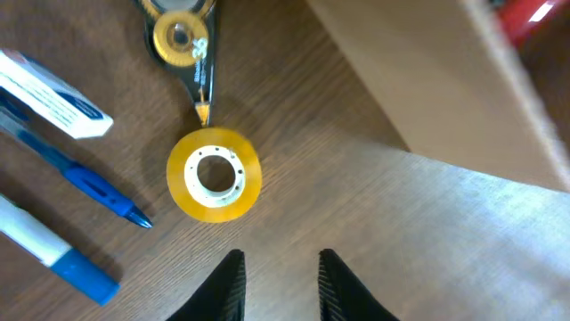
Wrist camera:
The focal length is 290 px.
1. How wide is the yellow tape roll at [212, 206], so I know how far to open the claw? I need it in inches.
2in
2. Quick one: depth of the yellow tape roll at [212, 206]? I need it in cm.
17cm
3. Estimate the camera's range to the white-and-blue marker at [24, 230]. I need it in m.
0.16m
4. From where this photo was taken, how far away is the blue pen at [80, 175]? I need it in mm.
164mm
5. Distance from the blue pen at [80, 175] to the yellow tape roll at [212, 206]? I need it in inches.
3in
